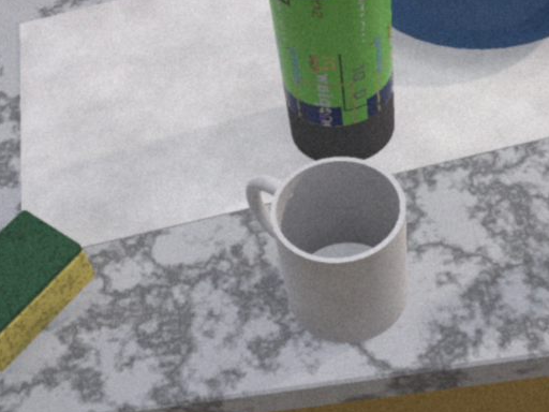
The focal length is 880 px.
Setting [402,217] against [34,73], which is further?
[34,73]

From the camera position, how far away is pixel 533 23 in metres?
0.68

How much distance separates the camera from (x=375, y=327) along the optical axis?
534 millimetres

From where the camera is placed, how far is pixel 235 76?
70.2 cm

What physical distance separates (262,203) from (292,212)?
0.03 m

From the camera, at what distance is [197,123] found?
2.213 ft

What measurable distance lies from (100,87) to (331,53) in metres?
0.25

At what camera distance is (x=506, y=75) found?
2.175ft

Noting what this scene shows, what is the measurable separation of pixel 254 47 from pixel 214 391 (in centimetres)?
30.8

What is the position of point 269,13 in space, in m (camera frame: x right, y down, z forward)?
(-0.004, -0.164, 0.746)

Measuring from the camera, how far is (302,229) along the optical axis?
55.6cm

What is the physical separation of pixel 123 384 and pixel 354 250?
0.17m

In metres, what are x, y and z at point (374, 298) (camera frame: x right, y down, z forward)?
(0.057, 0.053, 0.510)

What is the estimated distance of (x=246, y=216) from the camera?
61.3cm

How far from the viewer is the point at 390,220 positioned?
0.54m
